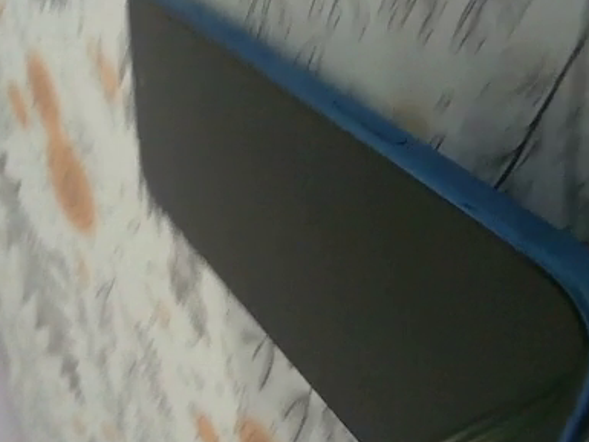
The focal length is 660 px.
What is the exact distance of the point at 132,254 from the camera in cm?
25.6

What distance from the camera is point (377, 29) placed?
0.419 feet

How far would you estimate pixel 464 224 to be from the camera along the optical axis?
0.11m

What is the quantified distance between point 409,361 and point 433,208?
0.121 ft

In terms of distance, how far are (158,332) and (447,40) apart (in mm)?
182

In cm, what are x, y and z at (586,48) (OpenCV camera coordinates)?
(4.3, -2.6, 9.9)

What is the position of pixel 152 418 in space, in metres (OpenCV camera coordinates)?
(-0.065, 0.089, 0.299)

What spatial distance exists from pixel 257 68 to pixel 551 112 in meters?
0.07

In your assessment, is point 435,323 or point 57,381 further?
point 57,381

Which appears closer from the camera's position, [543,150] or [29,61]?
[543,150]

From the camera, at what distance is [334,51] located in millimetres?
138

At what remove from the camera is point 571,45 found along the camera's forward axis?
0.329 feet

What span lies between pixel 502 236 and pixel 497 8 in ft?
0.12

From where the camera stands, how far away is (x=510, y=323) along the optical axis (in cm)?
11.1

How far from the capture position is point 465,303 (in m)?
0.12

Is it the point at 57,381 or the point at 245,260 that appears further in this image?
the point at 57,381

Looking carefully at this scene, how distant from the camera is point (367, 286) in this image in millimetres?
140

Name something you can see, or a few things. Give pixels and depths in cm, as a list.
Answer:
- phone (348, 251): 14.1 cm
